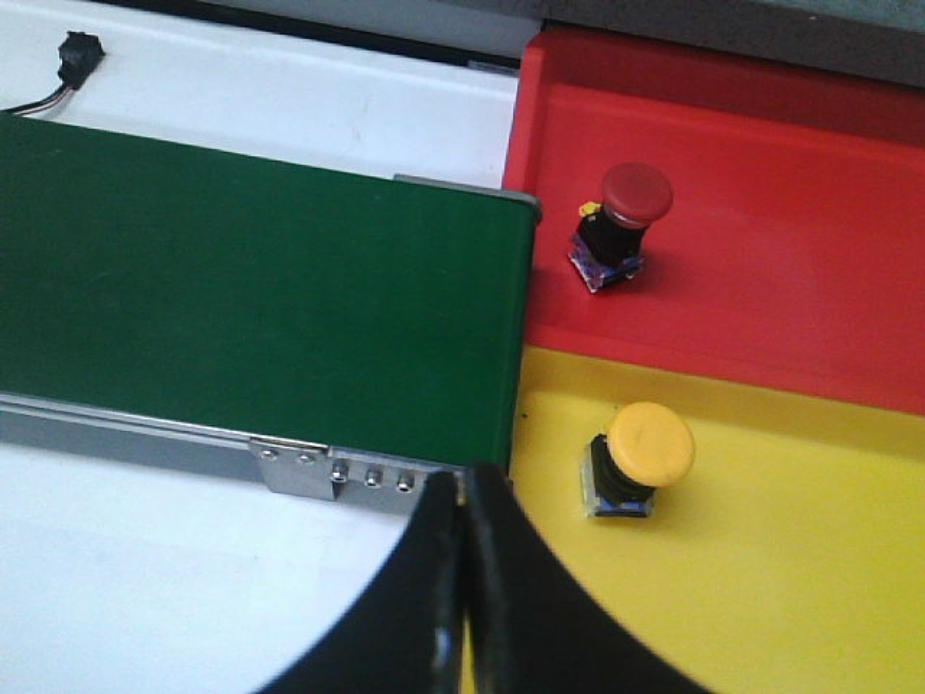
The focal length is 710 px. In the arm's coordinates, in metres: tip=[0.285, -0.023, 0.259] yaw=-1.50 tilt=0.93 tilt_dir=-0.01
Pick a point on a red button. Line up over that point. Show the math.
Red button: at (638, 188)
Where the gripper would land: below the picture
Gap right in the picture ≈ 0.106 m
Gap up in the picture ≈ 0.226 m
Picture right, in the arm's axes = (cos(yaw), sin(yaw)) = (cos(-1.50), sin(-1.50)) = (0.071, -0.997)
Picture up, in the arm's axes = (-sin(yaw), cos(yaw)) = (0.997, 0.071)
Move = gap right × picture right + gap up × picture up = 0.106 × (0.071, -0.997) + 0.226 × (0.997, 0.071) = (0.233, -0.090) m
Target = tip + move = (0.285, -0.023) + (0.233, -0.090) = (0.518, -0.113) m
Distance to move = √(0.233² + (-0.090)²) = 0.250 m
Already lined up (within 0.02 m)? 0.250 ≥ 0.02, so no
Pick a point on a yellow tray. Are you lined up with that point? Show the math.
Yellow tray: at (772, 577)
Where the gripper would land: below the picture
Gap right in the picture ≈ 0.174 m
Gap up in the picture ≈ 0.052 m
Picture right, in the arm's axes = (cos(yaw), sin(yaw)) = (cos(-1.50), sin(-1.50)) = (0.071, -0.997)
Picture up, in the arm's axes = (-sin(yaw), cos(yaw)) = (0.997, 0.071)
Move = gap right × picture right + gap up × picture up = 0.174 × (0.071, -0.997) + 0.052 × (0.997, 0.071) = (0.064, -0.170) m
Target = tip + move = (0.285, -0.023) + (0.064, -0.170) = (0.349, -0.193) m
Distance to move = √(0.064² + (-0.170)²) = 0.182 m
Lined up (within 0.02 m)? 0.182 ≥ 0.02, so no
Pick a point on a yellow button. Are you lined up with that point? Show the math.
Yellow button: at (651, 441)
Where the gripper would land: below the picture
Gap right in the picture ≈ 0.097 m
Gap up in the picture ≈ 0.090 m
Picture right, in the arm's axes = (cos(yaw), sin(yaw)) = (cos(-1.50), sin(-1.50)) = (0.071, -0.997)
Picture up, in the arm's axes = (-sin(yaw), cos(yaw)) = (0.997, 0.071)
Move = gap right × picture right + gap up × picture up = 0.097 × (0.071, -0.997) + 0.090 × (0.997, 0.071) = (0.097, -0.090) m
Target = tip + move = (0.285, -0.023) + (0.097, -0.090) = (0.382, -0.113) m
Distance to move = √(0.097² + (-0.090)²) = 0.132 m
Lined up (within 0.02 m)? 0.132 ≥ 0.02, so no
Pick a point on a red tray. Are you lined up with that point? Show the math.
Red tray: at (782, 281)
Where the gripper would land: below the picture
Gap right in the picture ≈ 0.221 m
Gap up in the picture ≈ 0.229 m
Picture right, in the arm's axes = (cos(yaw), sin(yaw)) = (cos(-1.50), sin(-1.50)) = (0.071, -0.997)
Picture up, in the arm's axes = (-sin(yaw), cos(yaw)) = (0.997, 0.071)
Move = gap right × picture right + gap up × picture up = 0.221 × (0.071, -0.997) + 0.229 × (0.997, 0.071) = (0.244, -0.204) m
Target = tip + move = (0.285, -0.023) + (0.244, -0.204) = (0.529, -0.227) m
Distance to move = √(0.244² + (-0.204)²) = 0.318 m
Lined up (within 0.02 m)? 0.318 ≥ 0.02, so no
